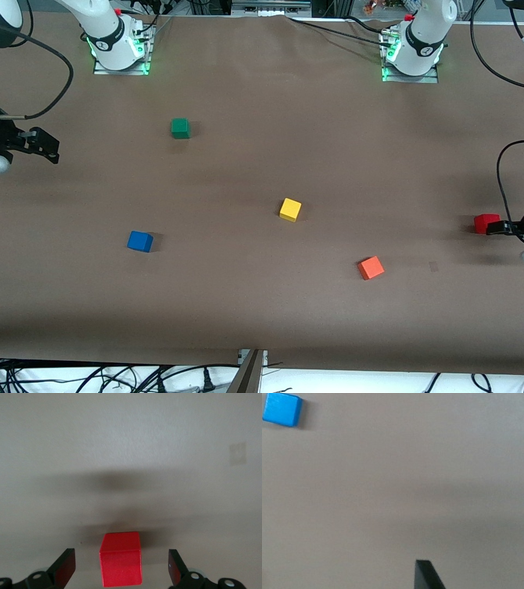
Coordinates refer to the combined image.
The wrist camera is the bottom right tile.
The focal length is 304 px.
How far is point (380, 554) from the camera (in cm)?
55.3
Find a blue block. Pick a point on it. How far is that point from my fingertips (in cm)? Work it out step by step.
Where the fingertips would meet: at (329, 567), depth ≈ 16.4 cm
Blue block: at (282, 408), depth ≈ 47.4 cm
Forward = object depth - fingertip depth = 47.4 - 16.4 = 31.0 cm
Right of the fingertips ≈ -9.3 cm
Down from the fingertips ≈ -13.6 cm
Distance = √(forward² + right² + down²) = √(31.0² + (-9.3)² + (-13.6)²) = 35.1 cm
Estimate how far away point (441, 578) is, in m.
0.560
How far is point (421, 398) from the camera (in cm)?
51.9
